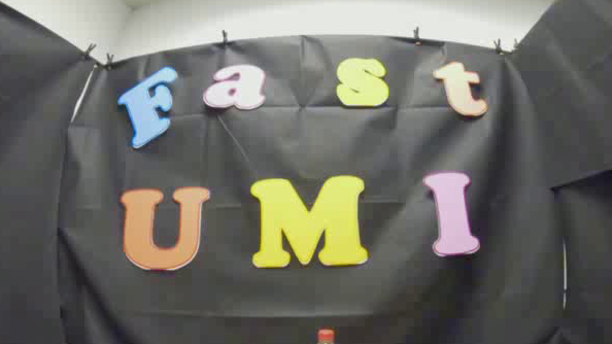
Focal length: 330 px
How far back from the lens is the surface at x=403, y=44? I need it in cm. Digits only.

127.5

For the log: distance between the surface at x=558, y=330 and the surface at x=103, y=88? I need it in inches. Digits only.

80.6

